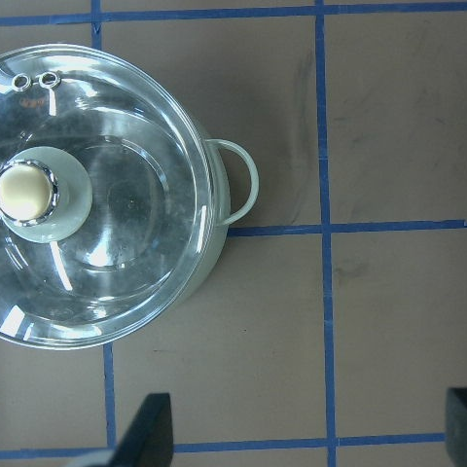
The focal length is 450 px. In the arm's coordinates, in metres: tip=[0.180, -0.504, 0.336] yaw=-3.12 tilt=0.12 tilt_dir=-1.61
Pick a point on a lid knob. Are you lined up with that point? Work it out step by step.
Lid knob: at (23, 189)
Going straight down, the gripper lands at: (282, 293)
Gap right in the image ~ -0.175 m
Gap up in the image ~ 0.094 m
Image right, in the arm's axes = (cos(yaw), sin(yaw)) = (cos(-3.12), sin(-3.12)) = (-1.000, -0.022)
Image up, in the arm's axes = (-sin(yaw), cos(yaw)) = (0.022, -1.000)
Move = gap right * image right + gap up * image up = -0.175 * (-1.000, -0.022) + 0.094 * (0.022, -1.000) = (0.177, -0.090) m
Goal = tip + move = (0.180, -0.504) + (0.177, -0.090) = (0.357, -0.594) m
Length of the move = sqrt(0.177**2 + (-0.090)**2) = 0.199 m
Lined up (within 0.02 m)? 0.199 >= 0.02, so no
